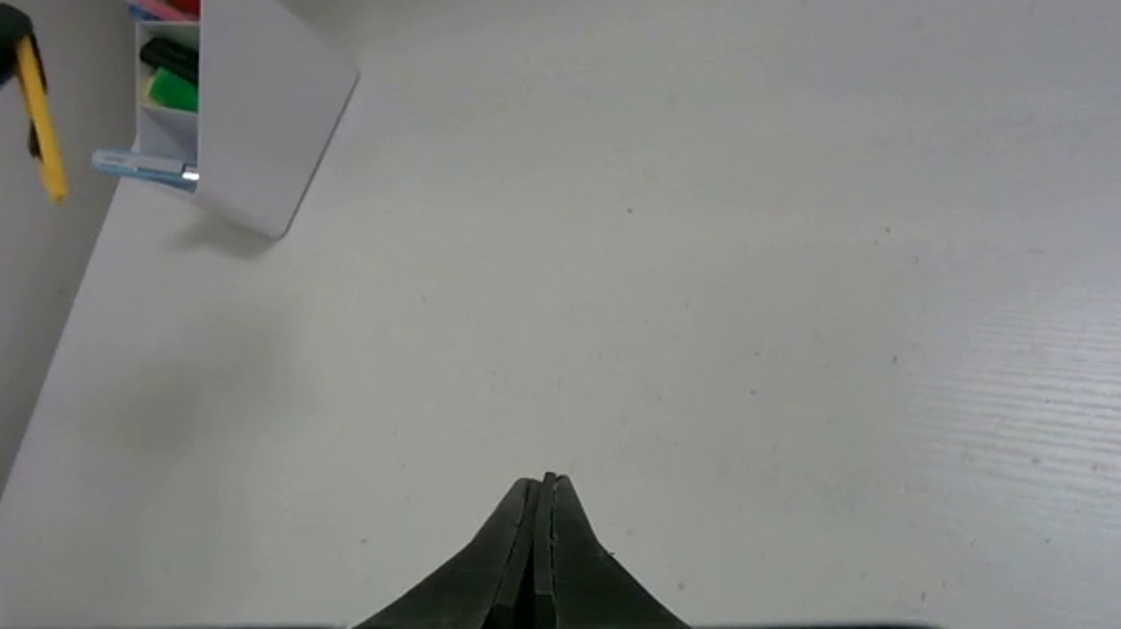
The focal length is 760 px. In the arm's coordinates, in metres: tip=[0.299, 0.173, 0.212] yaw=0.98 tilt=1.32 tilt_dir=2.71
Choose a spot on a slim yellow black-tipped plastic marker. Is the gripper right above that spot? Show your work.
Slim yellow black-tipped plastic marker: at (25, 56)
Spot straight below the gripper: (805, 601)
Error right in the image ≈ -0.251 m
Error up in the image ≈ 0.225 m
Image right, in the arm's axes = (cos(yaw), sin(yaw)) = (cos(0.98), sin(0.98)) = (0.557, 0.830)
Image up, in the arm's axes = (-sin(yaw), cos(yaw)) = (-0.830, 0.557)
Move = error right * image right + error up * image up = -0.251 * (0.557, 0.830) + 0.225 * (-0.830, 0.557) = (-0.327, -0.083) m
New position = tip + move = (0.299, 0.173) + (-0.327, -0.083) = (-0.028, 0.090) m
Length of the move = sqrt((-0.327)^2 + (-0.083)^2) = 0.337 m
Lined up (within 0.02 m)? 0.337 >= 0.02, so no
